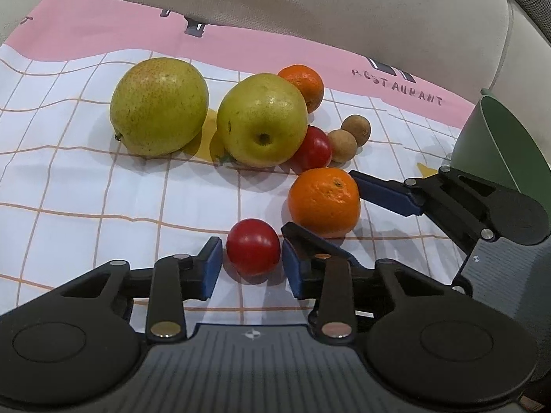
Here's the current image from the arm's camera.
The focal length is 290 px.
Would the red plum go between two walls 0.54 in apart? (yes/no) No.
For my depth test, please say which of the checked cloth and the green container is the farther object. In this photo, of the checked cloth and the green container, the more distant one is the green container.
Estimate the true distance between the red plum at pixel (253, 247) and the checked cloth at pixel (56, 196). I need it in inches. distance from the red plum to the checked cloth is roughly 5.1 in
